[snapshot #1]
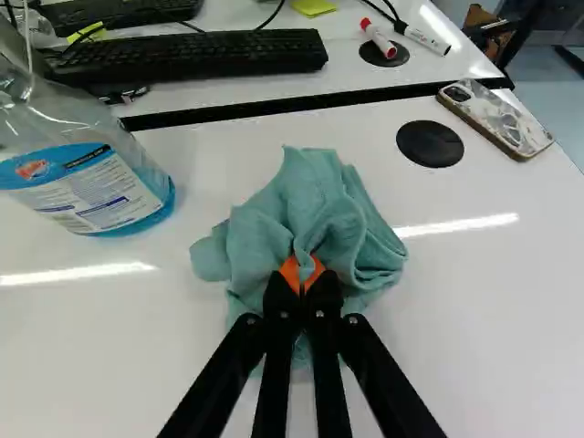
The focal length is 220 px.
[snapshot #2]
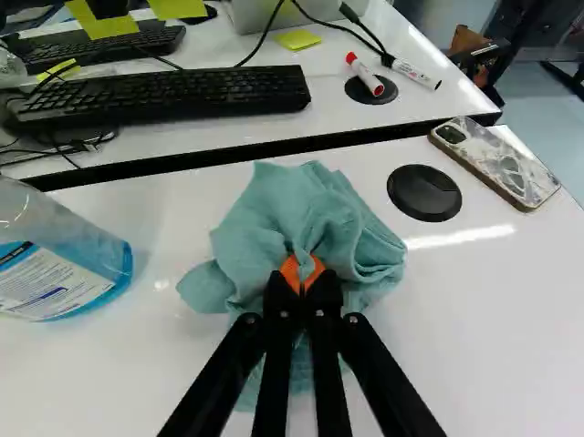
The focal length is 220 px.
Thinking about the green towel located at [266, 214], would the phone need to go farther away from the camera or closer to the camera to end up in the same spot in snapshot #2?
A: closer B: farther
A: closer
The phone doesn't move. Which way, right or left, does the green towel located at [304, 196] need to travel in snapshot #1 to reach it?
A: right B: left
A: right
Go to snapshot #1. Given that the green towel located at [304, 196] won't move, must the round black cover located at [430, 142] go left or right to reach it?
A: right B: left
B: left
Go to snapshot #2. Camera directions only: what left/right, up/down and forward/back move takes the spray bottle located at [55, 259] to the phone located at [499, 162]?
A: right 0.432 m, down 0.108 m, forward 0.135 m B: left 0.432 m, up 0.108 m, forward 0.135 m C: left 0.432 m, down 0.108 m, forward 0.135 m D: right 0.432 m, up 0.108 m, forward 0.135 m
D: right 0.432 m, up 0.108 m, forward 0.135 m
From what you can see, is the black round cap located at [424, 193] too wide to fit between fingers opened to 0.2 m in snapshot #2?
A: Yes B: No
B: No
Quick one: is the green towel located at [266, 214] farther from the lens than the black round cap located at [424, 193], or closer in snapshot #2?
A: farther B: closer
B: closer
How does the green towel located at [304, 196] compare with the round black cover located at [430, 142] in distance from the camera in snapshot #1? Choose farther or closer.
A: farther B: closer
B: closer
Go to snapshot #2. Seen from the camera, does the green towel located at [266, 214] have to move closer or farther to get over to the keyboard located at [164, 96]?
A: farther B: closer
A: farther
